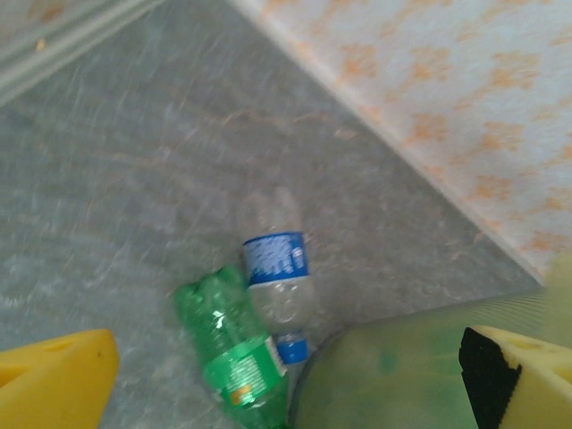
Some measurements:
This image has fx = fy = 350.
<question>Which is at a greater distance from the camera, the surface at (375, 315) or the surface at (57, 140)?</question>
<answer>the surface at (375, 315)</answer>
<question>Which is at a greater distance from the camera, the surface at (34, 298) or the surface at (393, 142)?</question>
<answer>the surface at (393, 142)</answer>
<question>Which is at a greater distance from the camera, the surface at (407, 330) or the surface at (355, 103)?</question>
<answer>the surface at (355, 103)</answer>
<question>Check: the surface at (429, 225) nearer than 90 centimeters to camera? True or false?</question>
<answer>true</answer>
<question>What's the length of the vector from the surface at (429, 225) to the surface at (375, 315)? Answer in centimetres.</question>
<answer>around 17.3 centimeters</answer>
